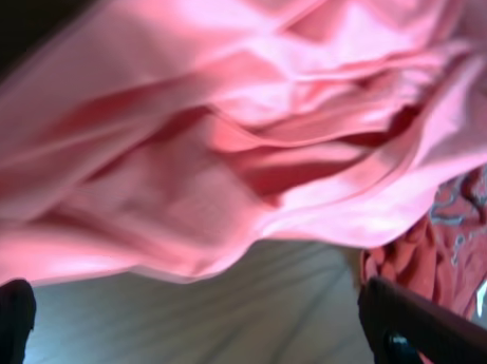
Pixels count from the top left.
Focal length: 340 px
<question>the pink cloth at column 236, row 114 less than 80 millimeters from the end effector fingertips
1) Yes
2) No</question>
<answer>2) No</answer>
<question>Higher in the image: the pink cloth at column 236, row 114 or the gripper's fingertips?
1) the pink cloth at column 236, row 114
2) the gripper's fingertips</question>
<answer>1) the pink cloth at column 236, row 114</answer>
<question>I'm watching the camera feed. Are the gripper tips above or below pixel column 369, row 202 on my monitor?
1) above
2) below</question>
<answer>2) below</answer>
